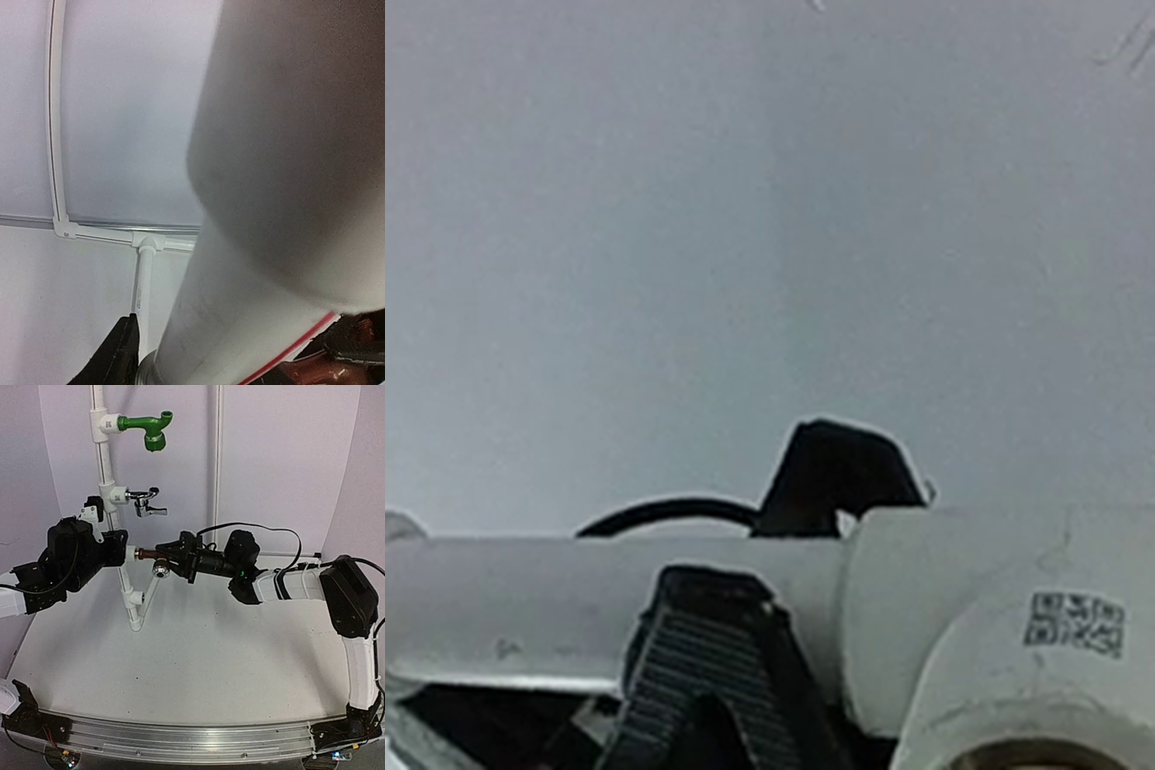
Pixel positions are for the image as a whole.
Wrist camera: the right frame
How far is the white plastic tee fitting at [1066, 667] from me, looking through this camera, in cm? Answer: approx. 12.8 centimeters
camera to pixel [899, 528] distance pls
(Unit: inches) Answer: approx. 6.4 inches
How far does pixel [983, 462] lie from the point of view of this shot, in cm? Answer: approx. 60.6 centimeters
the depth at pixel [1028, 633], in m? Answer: approx. 0.135 meters
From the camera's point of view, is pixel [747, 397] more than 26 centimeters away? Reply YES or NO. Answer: YES
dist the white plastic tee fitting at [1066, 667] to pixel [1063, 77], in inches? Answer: approx. 17.5 inches
